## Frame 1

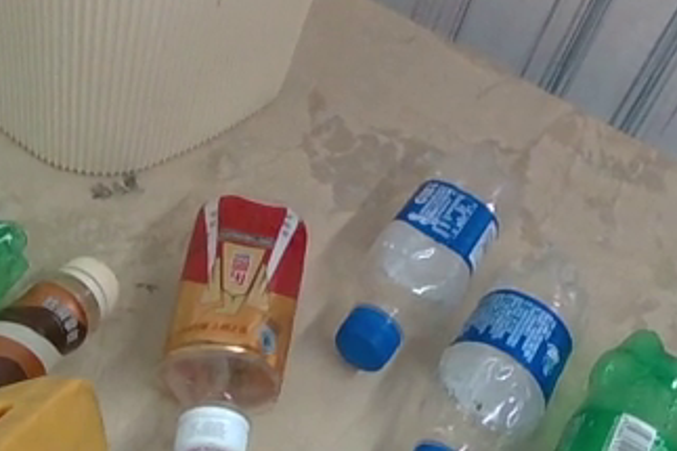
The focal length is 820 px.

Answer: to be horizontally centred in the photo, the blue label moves left.
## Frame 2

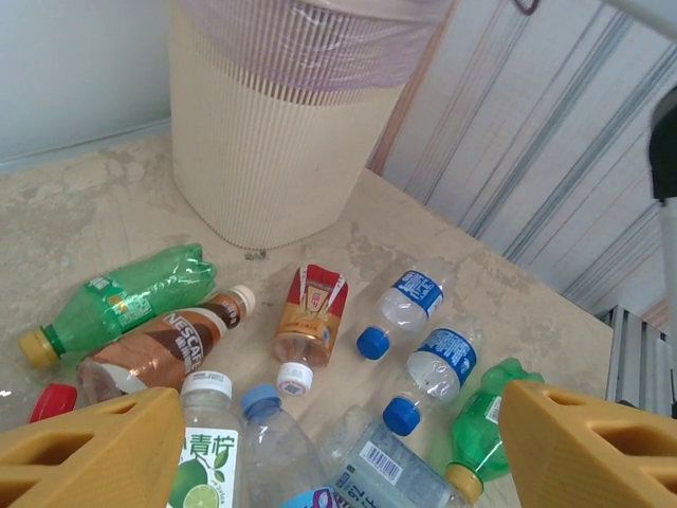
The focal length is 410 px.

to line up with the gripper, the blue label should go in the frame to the left.
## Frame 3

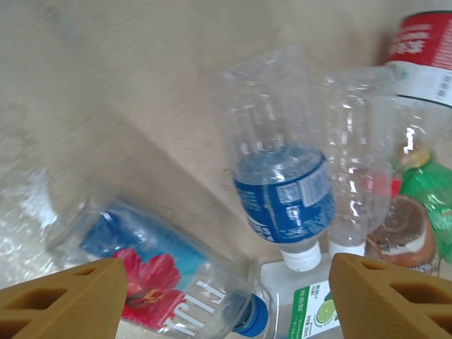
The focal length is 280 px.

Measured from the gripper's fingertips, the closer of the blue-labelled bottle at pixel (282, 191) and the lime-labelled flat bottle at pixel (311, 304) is the blue-labelled bottle.
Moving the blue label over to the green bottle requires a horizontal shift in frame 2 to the left.
